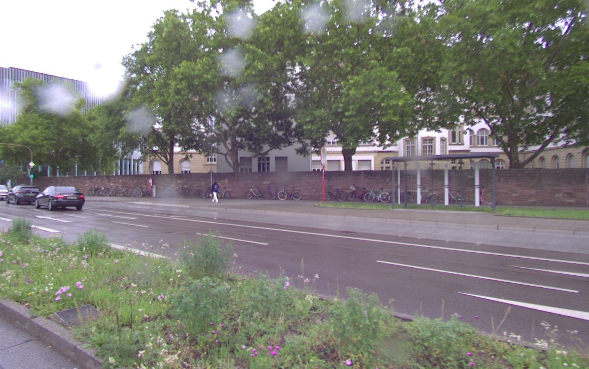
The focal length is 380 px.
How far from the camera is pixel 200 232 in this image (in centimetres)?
1218

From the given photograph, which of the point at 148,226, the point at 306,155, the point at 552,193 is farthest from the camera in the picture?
the point at 306,155

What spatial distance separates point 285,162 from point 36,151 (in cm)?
3035

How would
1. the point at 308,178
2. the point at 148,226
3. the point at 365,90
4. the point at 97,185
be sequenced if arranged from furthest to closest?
the point at 97,185 → the point at 308,178 → the point at 365,90 → the point at 148,226

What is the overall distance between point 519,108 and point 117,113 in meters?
30.9

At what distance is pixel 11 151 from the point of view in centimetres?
4281

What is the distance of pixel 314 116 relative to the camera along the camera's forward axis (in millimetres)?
23996

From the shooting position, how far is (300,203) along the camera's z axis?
27.6 m

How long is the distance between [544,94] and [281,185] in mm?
17620

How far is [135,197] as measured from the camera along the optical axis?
38.1 meters

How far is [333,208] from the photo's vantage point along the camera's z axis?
21.3 metres

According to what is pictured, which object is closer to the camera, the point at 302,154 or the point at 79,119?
the point at 302,154

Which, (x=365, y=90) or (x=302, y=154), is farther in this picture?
(x=302, y=154)

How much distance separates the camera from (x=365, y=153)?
57490 mm

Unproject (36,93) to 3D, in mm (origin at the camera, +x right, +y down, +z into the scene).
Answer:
(-35493, -12138, 49611)

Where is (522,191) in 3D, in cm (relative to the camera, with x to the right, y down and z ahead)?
(1414, 39, 2525)

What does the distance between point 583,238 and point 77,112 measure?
53.3m

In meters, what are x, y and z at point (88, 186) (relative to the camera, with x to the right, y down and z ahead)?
(-23.87, 0.20, 42.63)

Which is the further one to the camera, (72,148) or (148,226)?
(72,148)

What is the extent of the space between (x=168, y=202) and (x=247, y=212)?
10709mm

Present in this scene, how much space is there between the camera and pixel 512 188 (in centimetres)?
2540

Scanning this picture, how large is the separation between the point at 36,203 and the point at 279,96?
18177mm

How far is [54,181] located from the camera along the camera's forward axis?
154 feet
